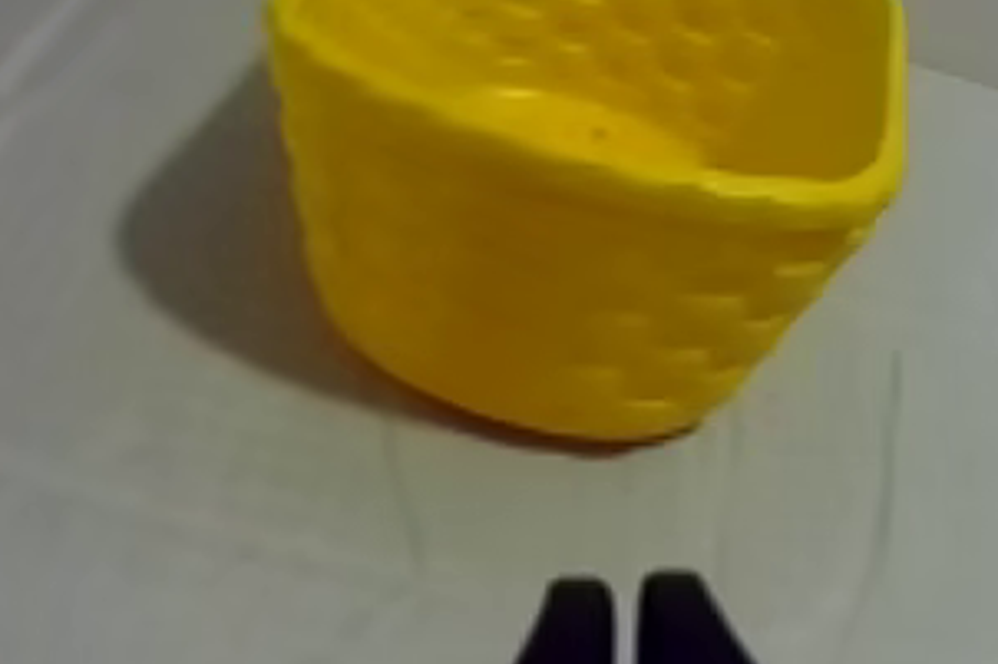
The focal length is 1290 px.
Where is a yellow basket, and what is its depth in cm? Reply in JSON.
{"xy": [593, 54], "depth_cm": 54.6}
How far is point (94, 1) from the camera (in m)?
0.545
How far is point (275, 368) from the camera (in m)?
0.405
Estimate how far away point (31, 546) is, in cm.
32.5
